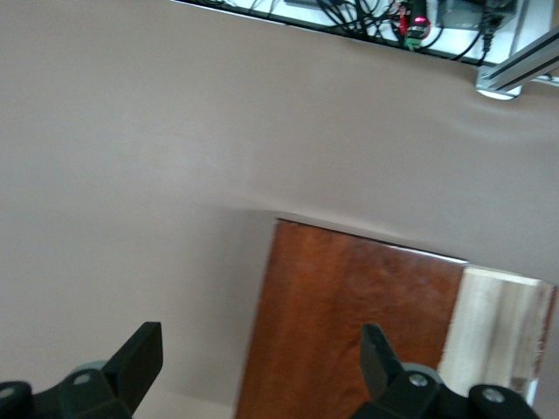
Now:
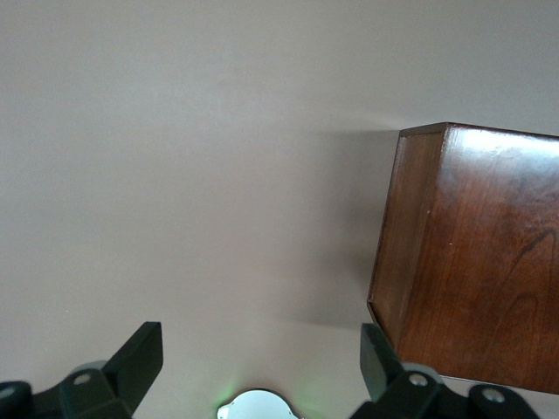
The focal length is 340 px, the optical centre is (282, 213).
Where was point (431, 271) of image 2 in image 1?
[262, 358]
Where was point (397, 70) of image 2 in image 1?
[283, 156]
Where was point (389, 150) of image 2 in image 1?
[272, 229]
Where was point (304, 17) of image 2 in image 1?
[201, 103]
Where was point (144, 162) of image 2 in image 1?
[40, 219]
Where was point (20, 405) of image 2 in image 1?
on the gripper
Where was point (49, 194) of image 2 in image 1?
out of view
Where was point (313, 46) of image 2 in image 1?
[207, 128]
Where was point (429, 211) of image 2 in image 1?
[259, 300]
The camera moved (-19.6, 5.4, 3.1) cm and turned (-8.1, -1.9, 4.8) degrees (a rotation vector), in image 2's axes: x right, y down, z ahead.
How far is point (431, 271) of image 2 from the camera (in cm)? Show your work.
Same point in image 1: (262, 358)
Lens distortion: small
Without the rotation = (262, 358) rotated by (8.1, 1.9, -4.8) degrees = (284, 305)
Parallax in x = 284 − 431 = -147 px
Pixels from centre = 284 − 282 = 2 px
Depth = (focal length × move right − pixels from centre × move ahead) ÷ parallax = (340 × (-19.6) − 2 × 3.1) ÷ (-147) = (-6664 − 6.2) ÷ (-147) = -6670.2 ÷ (-147) = 45.4 cm
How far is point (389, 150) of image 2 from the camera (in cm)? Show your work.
Same point in image 1: (272, 229)
Lens distortion: small
Without the rotation = (272, 229) rotated by (8.1, 1.9, -4.8) degrees = (283, 181)
Parallax in x = 283 − 389 = -106 px
Pixels from centre = 283 − 282 = 1 px
Depth = (focal length × move right − pixels from centre × move ahead) ÷ parallax = (340 × (-19.6) − 1 × 3.1) ÷ (-106) = (-6664 − 3.1) ÷ (-106) = -6667.1 ÷ (-106) = 62.9 cm
